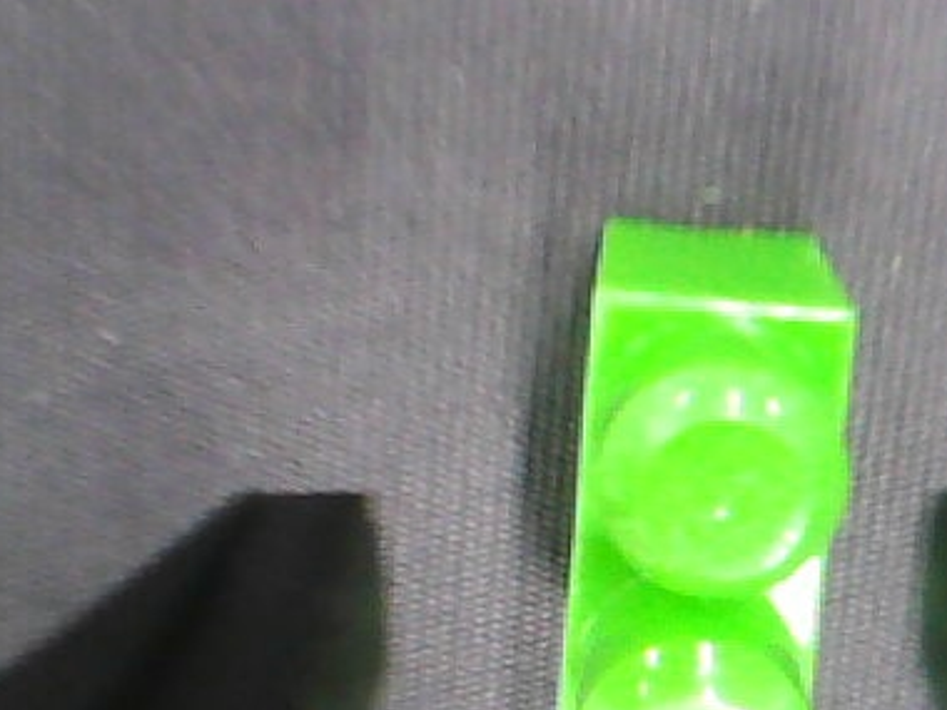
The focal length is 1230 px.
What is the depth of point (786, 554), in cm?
13.6
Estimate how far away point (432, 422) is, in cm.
17.4
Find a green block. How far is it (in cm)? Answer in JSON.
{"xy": [711, 482], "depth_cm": 13.4}
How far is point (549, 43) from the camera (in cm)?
16.5
